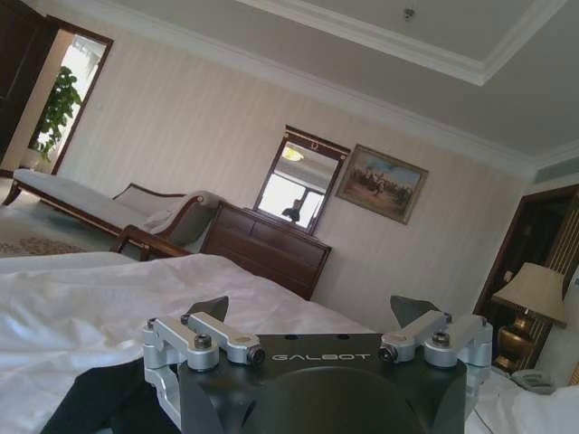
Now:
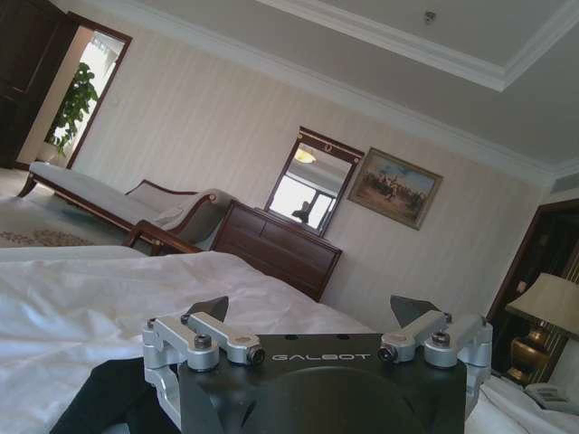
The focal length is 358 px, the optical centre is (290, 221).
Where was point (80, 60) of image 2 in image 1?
[62, 63]
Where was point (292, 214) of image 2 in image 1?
[282, 213]
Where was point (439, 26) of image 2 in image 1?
[418, 23]
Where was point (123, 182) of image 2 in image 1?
[110, 186]
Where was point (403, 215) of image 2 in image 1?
[391, 210]
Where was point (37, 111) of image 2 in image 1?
[19, 117]
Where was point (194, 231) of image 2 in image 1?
[183, 234]
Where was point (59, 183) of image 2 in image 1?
[44, 189]
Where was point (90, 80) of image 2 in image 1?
[73, 84]
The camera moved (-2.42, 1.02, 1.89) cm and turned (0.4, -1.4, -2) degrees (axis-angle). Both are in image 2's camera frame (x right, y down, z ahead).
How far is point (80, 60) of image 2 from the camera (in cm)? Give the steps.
Match in image 1: (62, 63)
Lens distortion: small
Corrected for the turn = (62, 63) rotated by (-0.4, 1.4, 2) degrees = (80, 61)
Shift in y = 61 - 60 = 1 px, too small to triangulate
Depth by eye ~ 434.3 cm
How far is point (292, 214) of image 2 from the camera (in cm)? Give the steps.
Match in image 1: (282, 213)
Lens distortion: small
Corrected for the turn = (282, 213) rotated by (-0.4, 1.4, 2) degrees = (291, 215)
Shift in x = 291 - 292 = -1 px, too small to triangulate
Depth by eye ~ 374.2 cm
